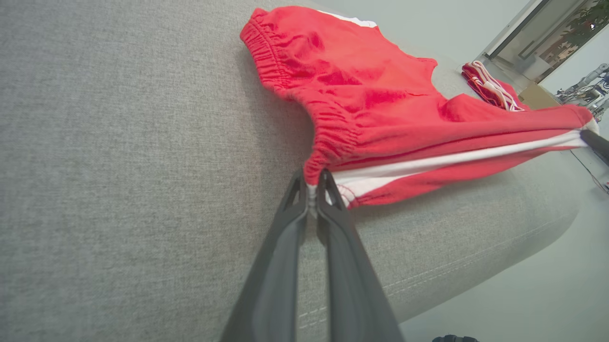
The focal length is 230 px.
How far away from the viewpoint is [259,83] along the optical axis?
18.9 centimetres

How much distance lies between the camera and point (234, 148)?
148 mm

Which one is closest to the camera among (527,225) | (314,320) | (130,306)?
(130,306)

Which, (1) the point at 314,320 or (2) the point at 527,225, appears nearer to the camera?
(1) the point at 314,320

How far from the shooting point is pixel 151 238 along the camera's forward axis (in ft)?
0.35

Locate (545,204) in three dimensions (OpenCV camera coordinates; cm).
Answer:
(35.1, 6.2, 32.6)

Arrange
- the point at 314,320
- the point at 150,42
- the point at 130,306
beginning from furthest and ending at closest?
1. the point at 150,42
2. the point at 314,320
3. the point at 130,306

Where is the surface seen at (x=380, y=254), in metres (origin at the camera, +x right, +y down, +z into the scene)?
(0.052, 0.065, 0.161)

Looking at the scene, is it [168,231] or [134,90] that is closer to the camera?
[168,231]

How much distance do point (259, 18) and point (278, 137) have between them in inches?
4.03

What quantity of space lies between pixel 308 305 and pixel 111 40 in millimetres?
216

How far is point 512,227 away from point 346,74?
0.26 meters

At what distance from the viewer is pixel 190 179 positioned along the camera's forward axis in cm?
12.8

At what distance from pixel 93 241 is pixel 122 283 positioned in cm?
2.3

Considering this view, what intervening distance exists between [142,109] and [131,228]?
0.07m

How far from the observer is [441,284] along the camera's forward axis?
183 millimetres

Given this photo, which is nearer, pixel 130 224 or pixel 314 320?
pixel 130 224

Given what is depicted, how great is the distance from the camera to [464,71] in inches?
19.31

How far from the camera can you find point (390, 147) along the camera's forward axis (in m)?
0.15

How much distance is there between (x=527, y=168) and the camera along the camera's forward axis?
0.35 metres

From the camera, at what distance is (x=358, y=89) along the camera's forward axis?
0.18m

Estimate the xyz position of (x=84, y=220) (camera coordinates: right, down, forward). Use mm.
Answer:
(-100, 26, 100)

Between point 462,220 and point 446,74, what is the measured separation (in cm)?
33.3
